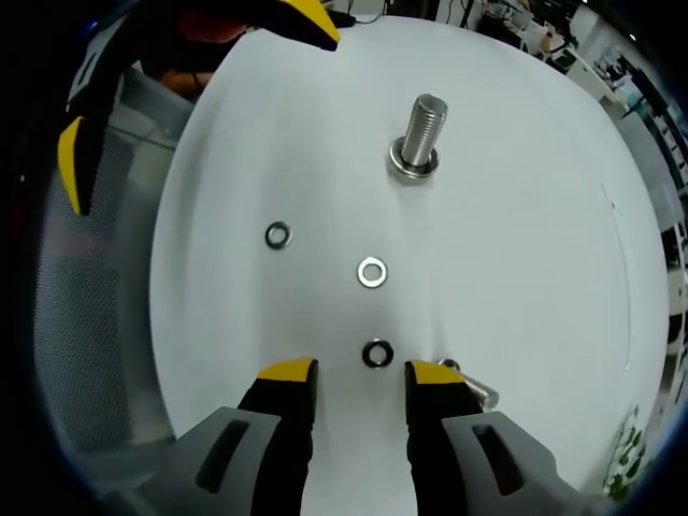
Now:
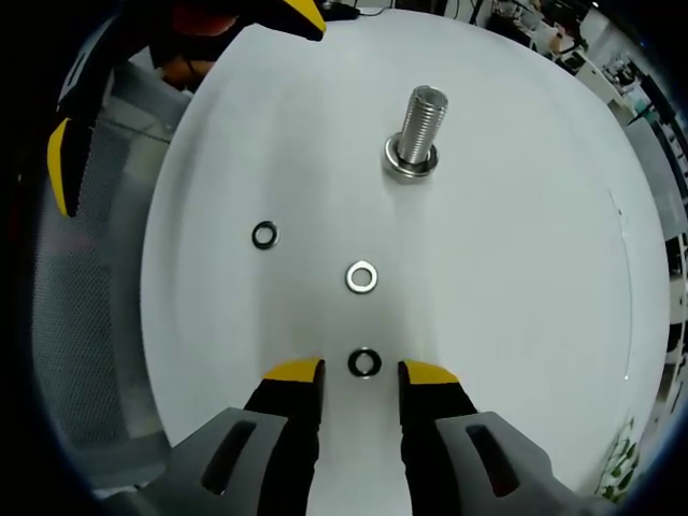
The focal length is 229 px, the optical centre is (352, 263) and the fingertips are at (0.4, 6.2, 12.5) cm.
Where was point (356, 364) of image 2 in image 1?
[370, 355]
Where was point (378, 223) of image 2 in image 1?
[385, 221]
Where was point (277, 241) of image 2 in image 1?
[290, 240]
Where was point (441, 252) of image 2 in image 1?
[445, 247]
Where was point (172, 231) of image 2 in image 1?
[180, 237]
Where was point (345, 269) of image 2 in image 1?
[356, 265]
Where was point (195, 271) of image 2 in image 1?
[206, 272]
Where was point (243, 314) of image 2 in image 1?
[256, 313]
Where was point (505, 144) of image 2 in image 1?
[502, 145]
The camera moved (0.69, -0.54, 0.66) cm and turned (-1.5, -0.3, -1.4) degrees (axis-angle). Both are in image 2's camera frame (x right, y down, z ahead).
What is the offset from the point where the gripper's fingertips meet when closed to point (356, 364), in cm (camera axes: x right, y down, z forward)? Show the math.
Match in image 1: (370, 355)
Lens distortion: small
With the camera's turn undone = (370, 355) rotated by (1.5, 0.3, 1.4) degrees = (369, 349)
Shift in y = 349 − 364 = -15 px
Pixels from centre = 349 − 263 = 86 px
Depth = (focal length × move down − pixels from centre × move ahead) / shift = (229 × (-0.54) − 86 × 0.66) / (-15) = (-123.66 − 56.76) / (-15) = -180.42 / (-15) = 12.0 cm
Right of the camera ≈ 0.3 cm
Down from the camera ≈ 5.7 cm
Offset = (right, down, depth) − fingertips = (0.3, 5.7, 12.0) − (0.4, 6.2, 12.5) = (-0.1, -0.5, -0.5) cm
Between the fingers? yes
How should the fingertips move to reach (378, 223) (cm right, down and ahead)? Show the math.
Match in image 1: (385, 221)
Lens distortion: small
With the camera's turn undone = (385, 221) rotated by (1.5, 0.3, 1.4) degrees = (387, 216)
Shift in x = 387 − 378 = 9 px, too small to triangulate
Estimated depth ≈ 14.0 cm
Right of the camera = (x − centre x) × depth / focal length = (378 − 352) × 14.0 / 229 = 1.6 cm
Down from the camera = (y − centre y) × depth / focal length = (223 − 263) × 14.0 / 229 = -2.4 cm
Offset = (right, down, depth) − fingertips = (1.6, -2.4, 14.0) − (0.4, 6.2, 12.5) = (1.2, -8.6, 1.5) cm
Between the fingers? no
